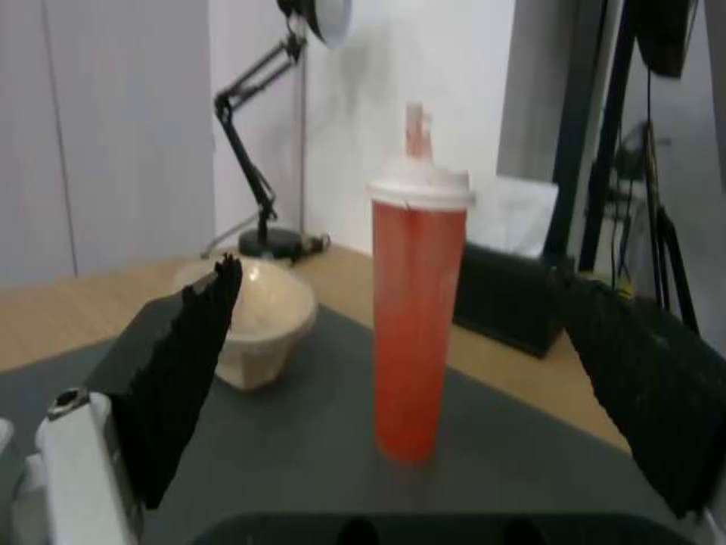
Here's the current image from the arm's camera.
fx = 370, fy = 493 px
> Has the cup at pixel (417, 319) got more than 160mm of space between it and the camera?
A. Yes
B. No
A
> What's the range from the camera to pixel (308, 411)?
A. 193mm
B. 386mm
B
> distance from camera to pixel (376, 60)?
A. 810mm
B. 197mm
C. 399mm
A
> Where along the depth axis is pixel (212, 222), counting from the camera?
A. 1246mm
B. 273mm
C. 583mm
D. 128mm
A
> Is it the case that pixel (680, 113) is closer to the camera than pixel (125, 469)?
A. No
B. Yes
A
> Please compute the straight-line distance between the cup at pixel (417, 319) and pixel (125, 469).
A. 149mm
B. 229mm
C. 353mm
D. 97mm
B
